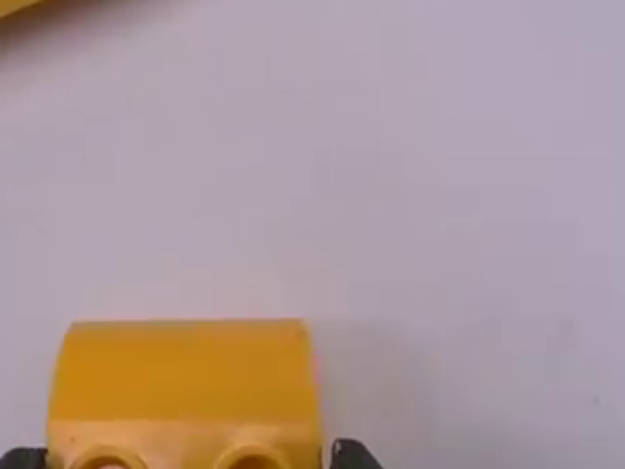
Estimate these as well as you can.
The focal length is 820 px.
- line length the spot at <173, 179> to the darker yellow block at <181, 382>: 44 mm.
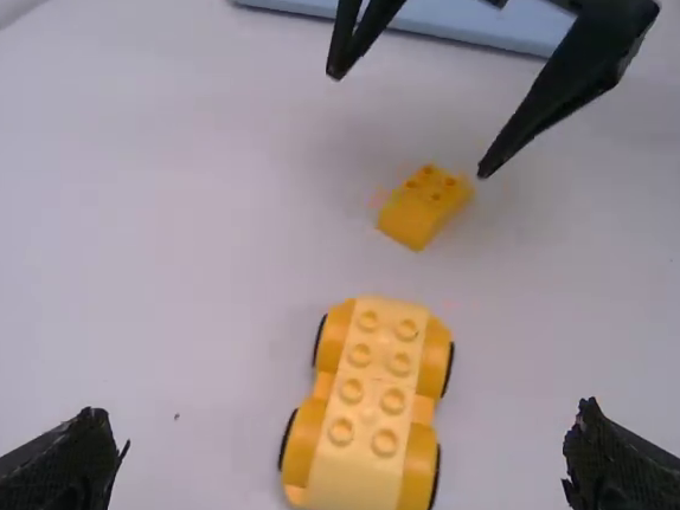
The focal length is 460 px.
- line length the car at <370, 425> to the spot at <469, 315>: 100 mm.
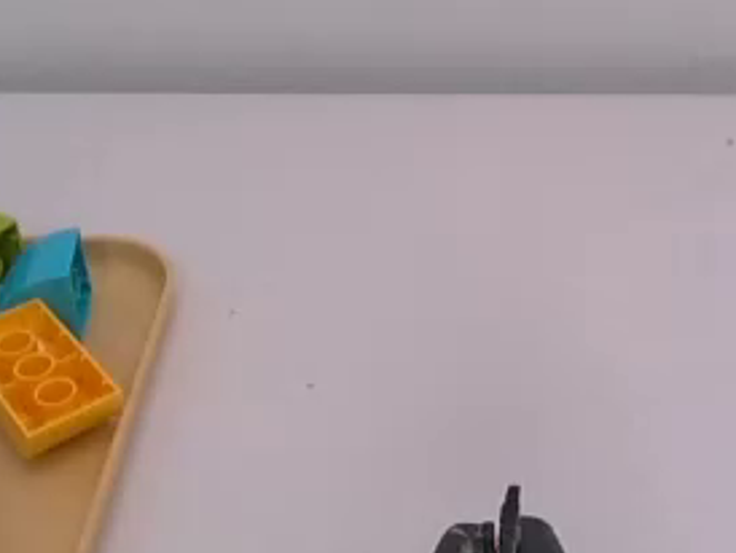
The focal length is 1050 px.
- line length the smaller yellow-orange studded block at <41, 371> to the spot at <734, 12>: 395 mm.
